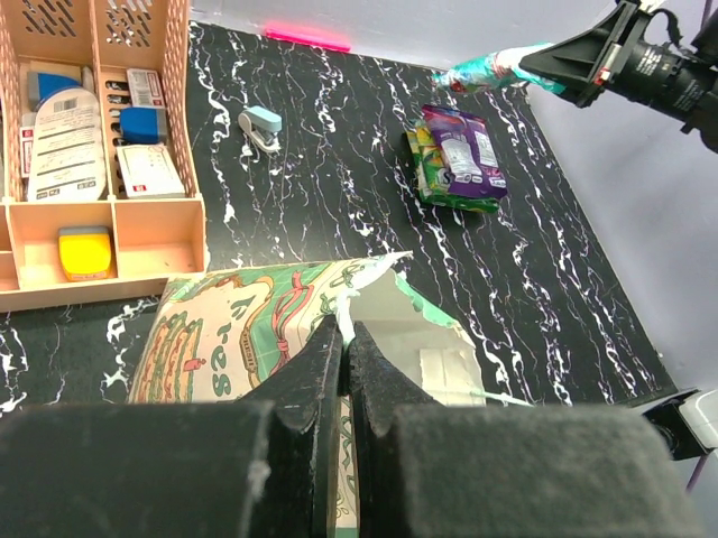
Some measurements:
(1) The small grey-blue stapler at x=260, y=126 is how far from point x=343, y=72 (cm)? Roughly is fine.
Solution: 26 centimetres.
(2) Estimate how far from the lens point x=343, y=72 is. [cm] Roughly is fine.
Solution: 77 centimetres.
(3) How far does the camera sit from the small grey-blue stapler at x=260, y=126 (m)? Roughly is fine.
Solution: 0.60 metres.
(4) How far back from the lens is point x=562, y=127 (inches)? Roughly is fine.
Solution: 38 inches.
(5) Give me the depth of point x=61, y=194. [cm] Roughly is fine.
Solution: 43 centimetres.
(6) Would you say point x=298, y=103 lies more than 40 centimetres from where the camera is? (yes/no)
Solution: Yes.
